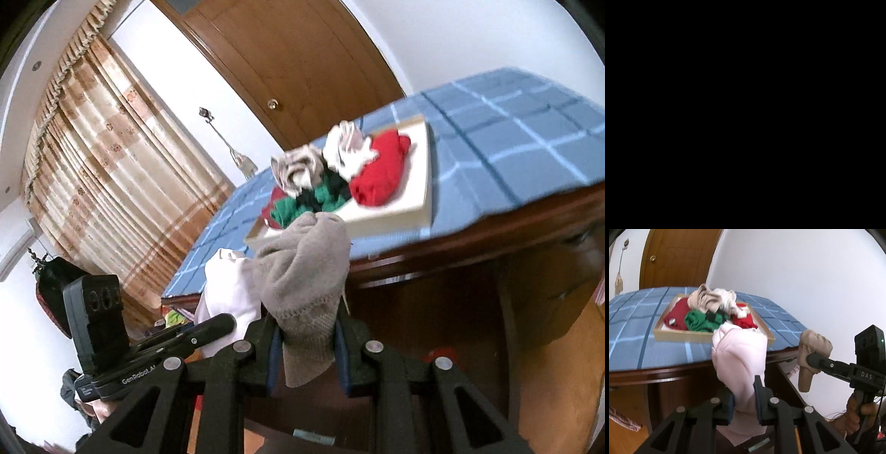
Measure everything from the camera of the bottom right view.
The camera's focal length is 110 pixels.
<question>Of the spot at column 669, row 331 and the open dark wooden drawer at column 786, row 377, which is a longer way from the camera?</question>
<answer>the open dark wooden drawer at column 786, row 377</answer>
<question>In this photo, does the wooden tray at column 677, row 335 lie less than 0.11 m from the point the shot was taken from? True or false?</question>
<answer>false</answer>
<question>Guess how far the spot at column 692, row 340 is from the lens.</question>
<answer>approx. 0.230 m</answer>
